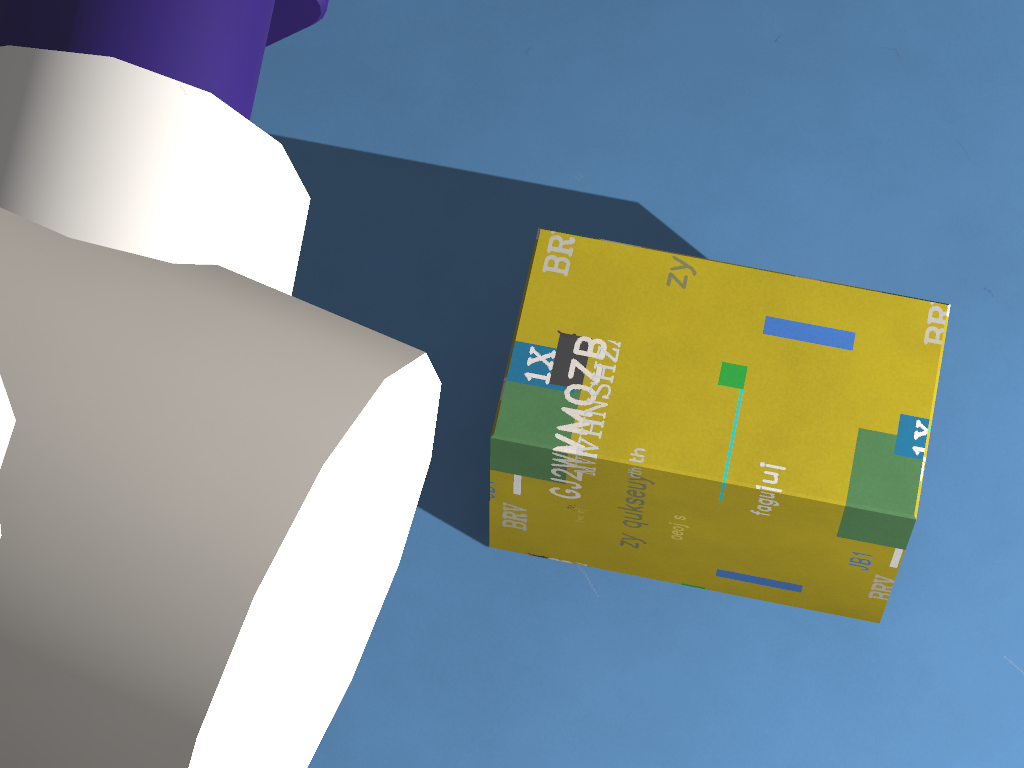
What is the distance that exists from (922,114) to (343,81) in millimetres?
185

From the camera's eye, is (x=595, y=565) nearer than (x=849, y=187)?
Yes

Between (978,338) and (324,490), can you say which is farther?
(978,338)

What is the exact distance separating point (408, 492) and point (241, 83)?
0.08 m

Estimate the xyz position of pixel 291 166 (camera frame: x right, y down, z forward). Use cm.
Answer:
(-4.0, -4.0, 54.2)

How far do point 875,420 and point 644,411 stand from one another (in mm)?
63

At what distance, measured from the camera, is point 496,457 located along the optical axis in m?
0.82

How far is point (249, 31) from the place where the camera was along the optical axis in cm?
55.9

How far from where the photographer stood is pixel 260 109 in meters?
0.95

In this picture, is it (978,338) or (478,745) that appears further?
(978,338)

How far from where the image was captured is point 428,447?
21.49 inches

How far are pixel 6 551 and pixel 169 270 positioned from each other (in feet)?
0.20

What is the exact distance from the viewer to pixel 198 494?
18.41 inches

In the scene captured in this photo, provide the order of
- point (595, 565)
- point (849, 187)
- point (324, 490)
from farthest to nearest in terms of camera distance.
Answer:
point (849, 187) > point (595, 565) > point (324, 490)

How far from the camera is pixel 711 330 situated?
0.82 m

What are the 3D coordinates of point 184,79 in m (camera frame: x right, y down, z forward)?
(-0.059, -0.055, 0.540)

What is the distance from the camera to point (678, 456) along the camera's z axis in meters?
0.81

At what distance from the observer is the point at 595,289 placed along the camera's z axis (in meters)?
0.83

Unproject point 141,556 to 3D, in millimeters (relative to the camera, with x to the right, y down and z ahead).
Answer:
(-58, 27, 464)

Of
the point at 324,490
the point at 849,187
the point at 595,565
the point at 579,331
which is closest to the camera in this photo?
the point at 324,490

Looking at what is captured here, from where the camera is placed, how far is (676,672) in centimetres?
86.9

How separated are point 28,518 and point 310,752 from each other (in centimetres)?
10.7

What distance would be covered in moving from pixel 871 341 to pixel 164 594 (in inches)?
15.53
